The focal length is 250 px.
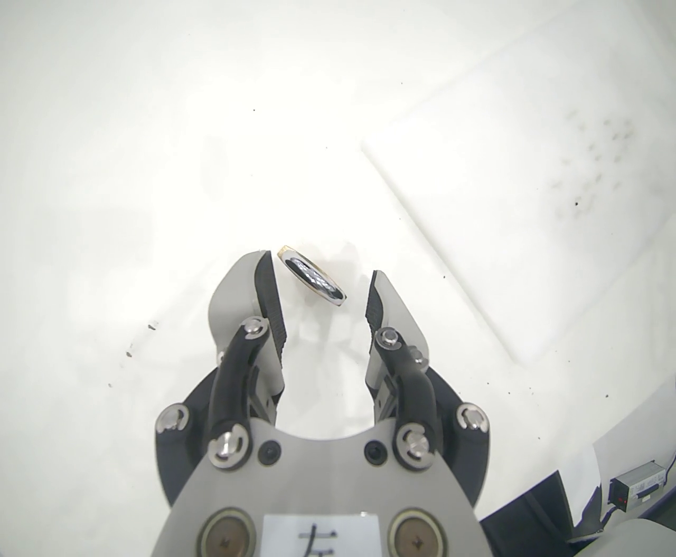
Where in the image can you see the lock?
(312, 281)

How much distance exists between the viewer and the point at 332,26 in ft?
0.530

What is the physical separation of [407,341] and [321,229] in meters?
0.099

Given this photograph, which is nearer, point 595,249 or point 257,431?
point 257,431

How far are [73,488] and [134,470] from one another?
5.4cm

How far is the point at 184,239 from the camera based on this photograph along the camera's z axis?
161 millimetres

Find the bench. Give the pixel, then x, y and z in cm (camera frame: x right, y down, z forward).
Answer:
[158,131], at (-10.9, -9.5, 15.5)

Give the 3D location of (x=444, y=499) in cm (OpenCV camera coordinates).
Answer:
(2.5, 4.8, 5.2)

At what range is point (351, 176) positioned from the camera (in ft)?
0.551

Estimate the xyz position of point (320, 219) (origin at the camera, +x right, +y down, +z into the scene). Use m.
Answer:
(-0.005, -0.040, 0.168)

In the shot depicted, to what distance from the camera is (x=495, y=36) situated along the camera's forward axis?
6.77 inches

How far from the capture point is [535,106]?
0.176m

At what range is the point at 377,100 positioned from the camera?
0.167 m

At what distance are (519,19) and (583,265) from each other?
200 mm

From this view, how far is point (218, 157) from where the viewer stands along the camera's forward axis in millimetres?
160

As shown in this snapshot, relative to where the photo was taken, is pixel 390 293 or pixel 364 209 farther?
pixel 364 209

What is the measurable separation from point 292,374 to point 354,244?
0.322ft

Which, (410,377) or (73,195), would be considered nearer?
(410,377)

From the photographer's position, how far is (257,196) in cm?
16.3
